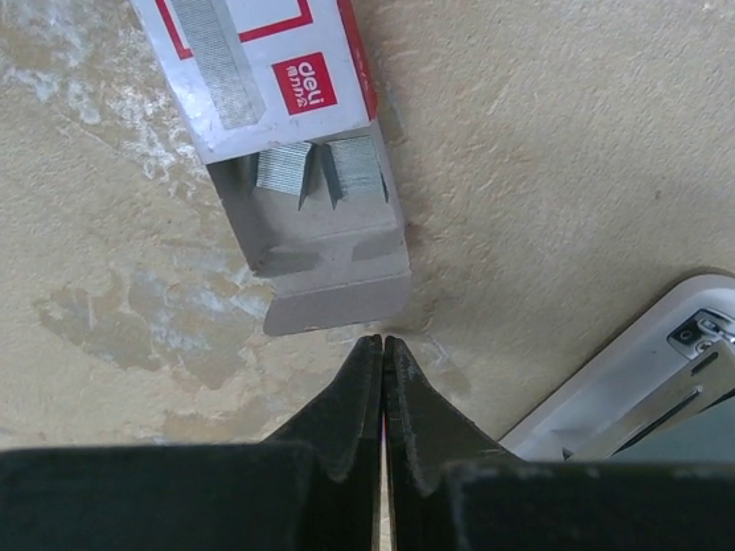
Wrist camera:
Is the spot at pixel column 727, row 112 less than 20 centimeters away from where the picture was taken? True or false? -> true
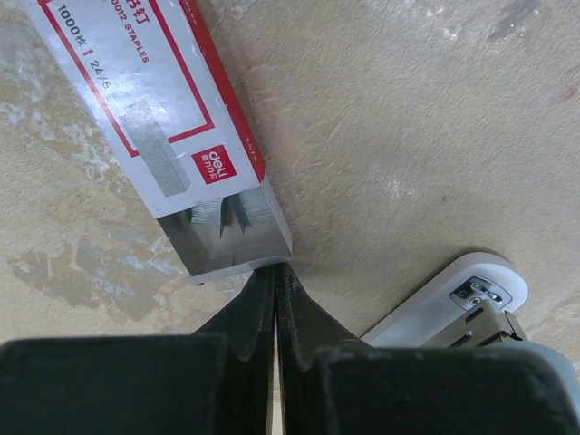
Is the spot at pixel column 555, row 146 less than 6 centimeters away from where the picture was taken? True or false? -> false
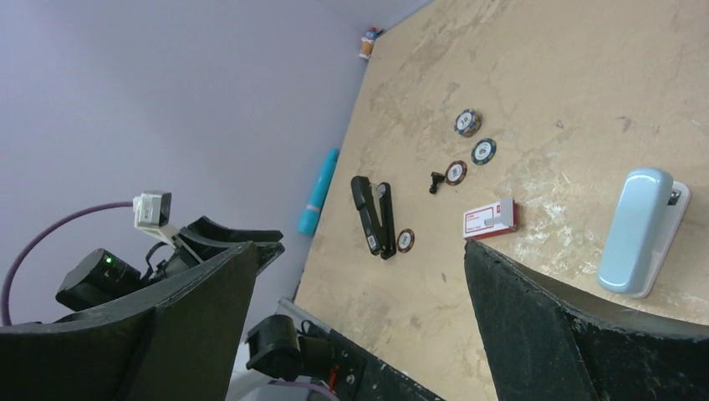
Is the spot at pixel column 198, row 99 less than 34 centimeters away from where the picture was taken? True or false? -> false
